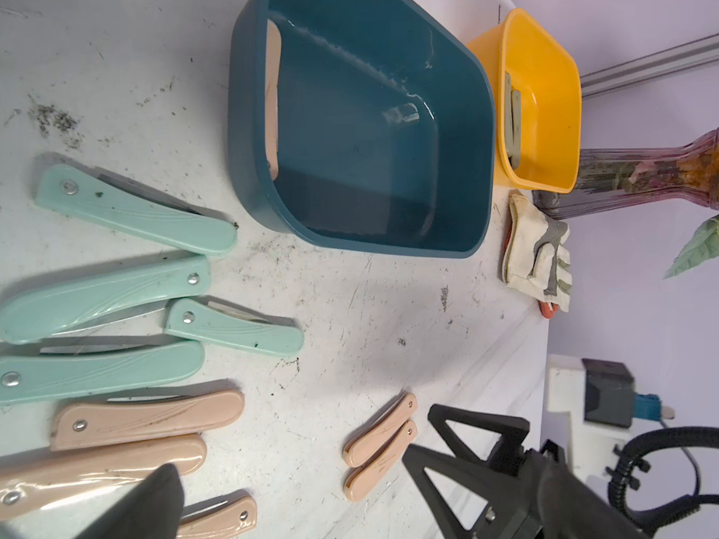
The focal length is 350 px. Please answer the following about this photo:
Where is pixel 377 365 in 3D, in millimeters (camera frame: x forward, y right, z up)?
(340, 17, -87)

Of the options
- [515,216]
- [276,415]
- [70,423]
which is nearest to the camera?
[70,423]

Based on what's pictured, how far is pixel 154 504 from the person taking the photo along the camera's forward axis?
0.081m

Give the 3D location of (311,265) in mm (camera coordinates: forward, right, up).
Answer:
(286, -38, 3)

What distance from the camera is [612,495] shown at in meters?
0.210

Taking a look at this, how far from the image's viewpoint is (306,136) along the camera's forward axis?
10.86 inches

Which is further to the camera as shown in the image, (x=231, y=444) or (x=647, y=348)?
(x=647, y=348)

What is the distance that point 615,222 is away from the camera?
25.52 inches

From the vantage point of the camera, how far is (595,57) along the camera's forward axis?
0.626 metres

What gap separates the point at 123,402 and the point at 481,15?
0.515m

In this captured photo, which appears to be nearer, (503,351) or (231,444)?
(231,444)

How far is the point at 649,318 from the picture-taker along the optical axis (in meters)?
0.606

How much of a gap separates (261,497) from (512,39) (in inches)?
19.26

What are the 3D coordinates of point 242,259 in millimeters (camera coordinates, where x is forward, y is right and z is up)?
(246, -80, 6)

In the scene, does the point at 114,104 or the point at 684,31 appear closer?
the point at 114,104

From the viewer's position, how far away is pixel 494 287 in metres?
0.497

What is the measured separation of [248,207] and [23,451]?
164 mm

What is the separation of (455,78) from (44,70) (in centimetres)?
30.2

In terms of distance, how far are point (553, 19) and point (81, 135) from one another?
0.636 metres

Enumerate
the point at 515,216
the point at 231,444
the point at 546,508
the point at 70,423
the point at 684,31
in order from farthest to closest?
the point at 684,31 > the point at 515,216 > the point at 231,444 > the point at 70,423 > the point at 546,508

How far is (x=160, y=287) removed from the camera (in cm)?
20.4

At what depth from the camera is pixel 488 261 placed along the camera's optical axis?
482 millimetres

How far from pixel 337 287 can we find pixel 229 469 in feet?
0.489
